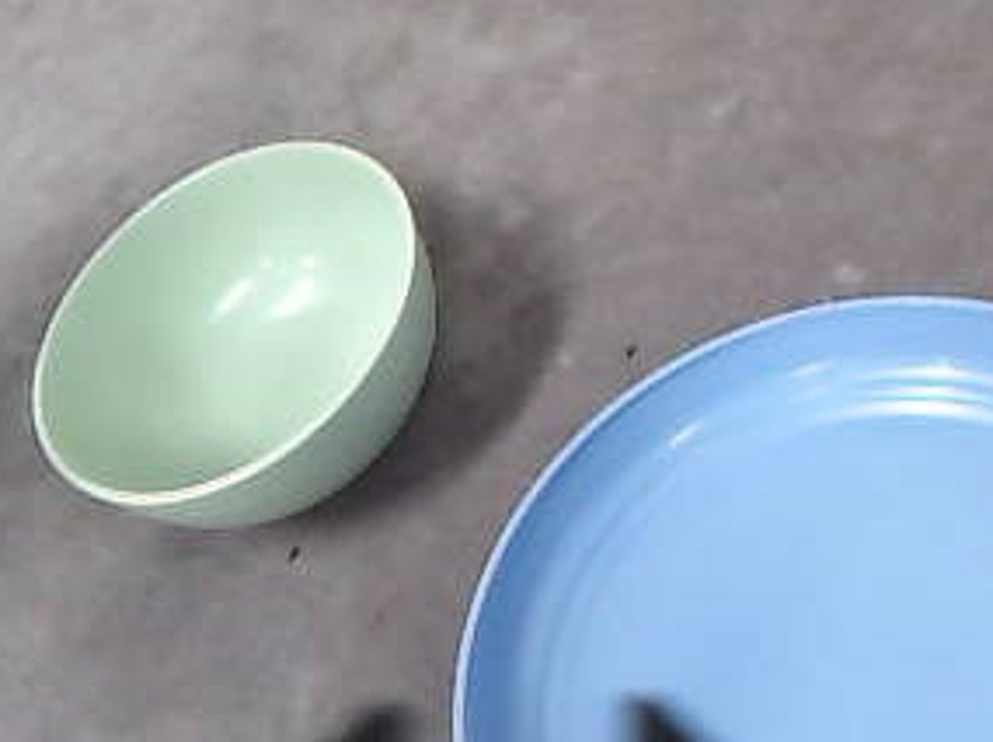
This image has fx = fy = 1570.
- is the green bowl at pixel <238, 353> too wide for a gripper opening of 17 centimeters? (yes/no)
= no
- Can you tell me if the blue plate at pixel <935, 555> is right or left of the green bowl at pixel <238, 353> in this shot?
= right
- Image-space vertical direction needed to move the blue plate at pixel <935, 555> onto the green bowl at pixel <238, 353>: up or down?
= up
